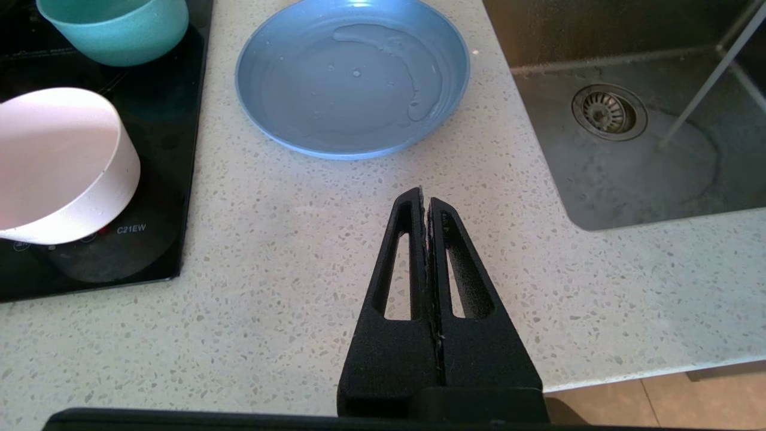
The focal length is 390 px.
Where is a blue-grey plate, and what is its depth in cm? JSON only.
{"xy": [351, 77], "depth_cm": 37.0}
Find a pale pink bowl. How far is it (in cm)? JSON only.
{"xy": [60, 161], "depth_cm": 32.4}
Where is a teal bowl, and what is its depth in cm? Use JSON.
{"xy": [113, 27], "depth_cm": 33.1}
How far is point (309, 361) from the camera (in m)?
0.258
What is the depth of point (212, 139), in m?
0.348
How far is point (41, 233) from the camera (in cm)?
26.7
